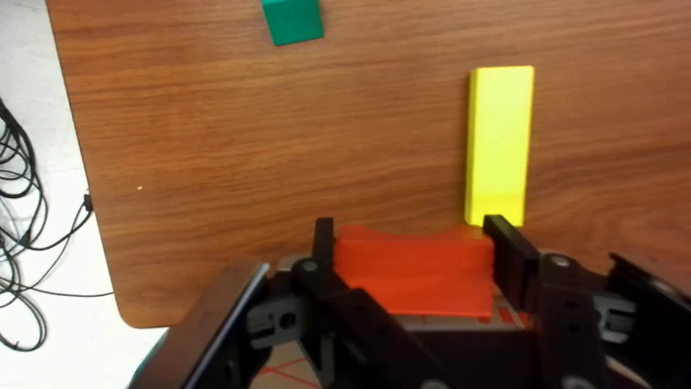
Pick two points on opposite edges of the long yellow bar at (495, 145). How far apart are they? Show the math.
Real size ≈ 3.3 cm
Opposite edges: (467, 145), (529, 147)
Apparent size = √((529 − 467)² + (147 − 145)²) = 62 px
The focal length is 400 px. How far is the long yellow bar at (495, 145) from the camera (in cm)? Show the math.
Depth = focal length × real size ÷ apparent size = 400 × 3.3 ÷ 62 = 21.3 cm
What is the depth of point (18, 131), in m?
1.002
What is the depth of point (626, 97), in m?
0.233
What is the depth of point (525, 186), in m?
0.247
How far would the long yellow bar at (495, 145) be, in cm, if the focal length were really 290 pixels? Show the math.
Depth = focal length × real size ÷ apparent size = 290 × 3.3 ÷ 62 = 15.4 cm
